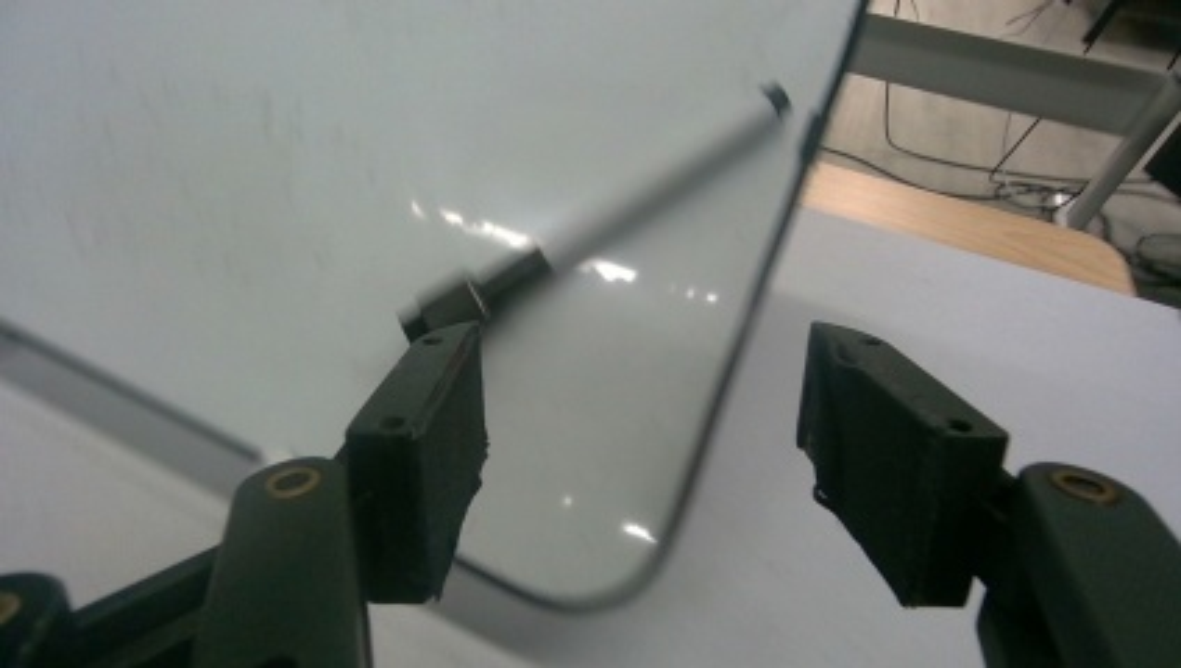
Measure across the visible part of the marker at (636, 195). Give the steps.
Actual size ≈ 12.6 cm
Endpoints: (407, 337), (789, 102)
Apparent size = √((789 - 407)² + (337 - 102)²) = 448 px
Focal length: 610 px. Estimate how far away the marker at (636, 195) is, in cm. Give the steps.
Depth = focal length × actual size / apparent size = 610 × 12.6 / 448 = 17.2 cm
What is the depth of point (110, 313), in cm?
20.6
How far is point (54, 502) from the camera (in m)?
0.204
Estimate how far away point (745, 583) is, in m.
0.203
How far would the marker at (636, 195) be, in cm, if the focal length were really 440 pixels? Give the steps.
Depth = focal length × actual size / apparent size = 440 × 12.6 / 448 = 12.4 cm
